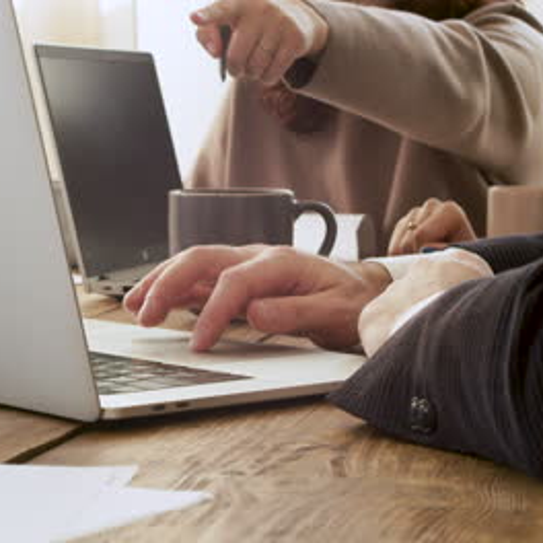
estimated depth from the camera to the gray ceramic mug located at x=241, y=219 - 121 centimeters
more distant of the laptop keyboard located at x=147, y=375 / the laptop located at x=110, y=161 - the laptop
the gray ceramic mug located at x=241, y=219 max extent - 12 centimeters
